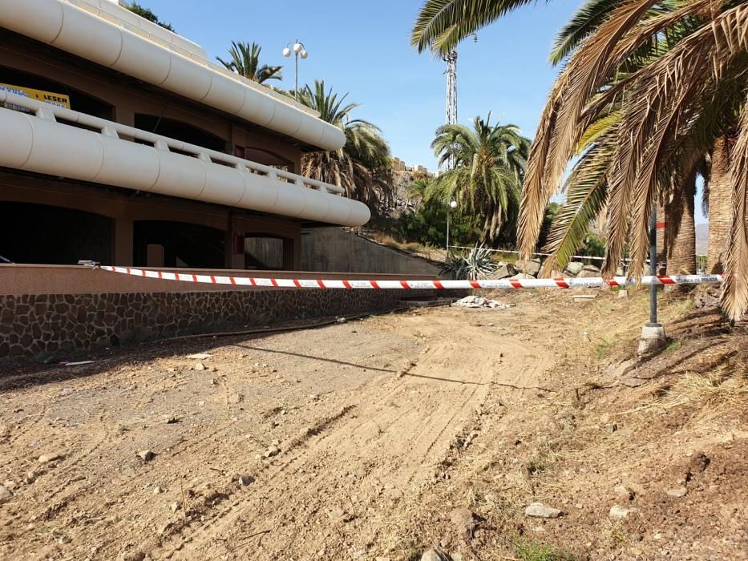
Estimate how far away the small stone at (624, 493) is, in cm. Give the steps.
Edges: (614, 492), (635, 492)
Actual span: about 15.9 cm
Span in pixels = 635 - 614 = 21 px
Focal length: about 510 px
Distance = focal length * actual span / span in pixels = 510 * 15.9 / 21 = 386.1 cm
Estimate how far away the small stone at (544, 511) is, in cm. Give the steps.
Edges: (525, 508), (562, 514)
Actual span: about 27.2 cm
Span in pixels = sqrt((562 - 525)^2 + (514 - 508)^2) = 37 px
Distance = focal length * actual span / span in pixels = 510 * 27.2 / 37 = 374.9 cm
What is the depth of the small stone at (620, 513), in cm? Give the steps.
Edges: (608, 512), (631, 512)
Actual span: about 15.6 cm
Span in pixels = 631 - 608 = 23 px
Distance = focal length * actual span / span in pixels = 510 * 15.6 / 23 = 345.9 cm
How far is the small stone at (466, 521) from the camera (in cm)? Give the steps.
Edges: (465, 507), (465, 539)
Actual span: about 22.3 cm
Span in pixels = 539 - 507 = 32 px
Distance = focal length * actual span / span in pixels = 510 * 22.3 / 32 = 355.4 cm
